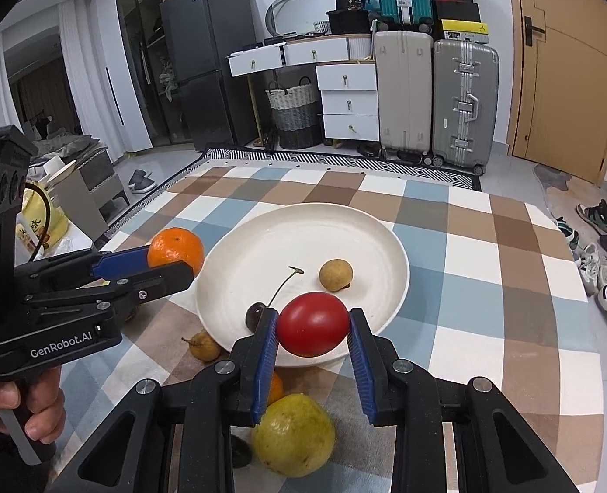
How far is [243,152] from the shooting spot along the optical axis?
7.081ft

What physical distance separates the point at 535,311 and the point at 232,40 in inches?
96.75

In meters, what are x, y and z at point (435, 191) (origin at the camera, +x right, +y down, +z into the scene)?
(0.218, -0.093, 0.402)

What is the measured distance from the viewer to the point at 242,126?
2107 millimetres

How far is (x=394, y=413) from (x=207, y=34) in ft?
7.83

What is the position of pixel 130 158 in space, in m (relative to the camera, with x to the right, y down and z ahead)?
(-2.474, -1.263, 3.109)

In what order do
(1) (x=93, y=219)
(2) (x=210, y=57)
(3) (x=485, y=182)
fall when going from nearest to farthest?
(1) (x=93, y=219), (3) (x=485, y=182), (2) (x=210, y=57)

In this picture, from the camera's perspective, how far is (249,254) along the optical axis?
1.095 feet

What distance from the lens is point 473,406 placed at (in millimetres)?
53

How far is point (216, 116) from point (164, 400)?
2.41 metres

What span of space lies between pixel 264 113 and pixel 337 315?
7.601 feet

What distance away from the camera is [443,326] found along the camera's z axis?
228 mm

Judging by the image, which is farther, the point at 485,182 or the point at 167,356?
the point at 485,182

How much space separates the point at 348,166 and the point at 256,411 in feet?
5.80

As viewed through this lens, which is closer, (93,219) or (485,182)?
(93,219)

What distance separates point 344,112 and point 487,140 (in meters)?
0.96

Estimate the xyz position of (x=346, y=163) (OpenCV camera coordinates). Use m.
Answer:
(0.291, -0.563, 1.746)

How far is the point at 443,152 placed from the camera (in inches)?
58.26

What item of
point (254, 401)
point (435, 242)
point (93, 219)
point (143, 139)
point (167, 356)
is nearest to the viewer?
point (254, 401)

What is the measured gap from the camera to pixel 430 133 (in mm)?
1464

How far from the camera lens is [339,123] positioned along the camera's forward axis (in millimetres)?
1720

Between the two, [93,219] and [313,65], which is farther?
[313,65]

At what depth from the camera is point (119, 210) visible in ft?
5.78
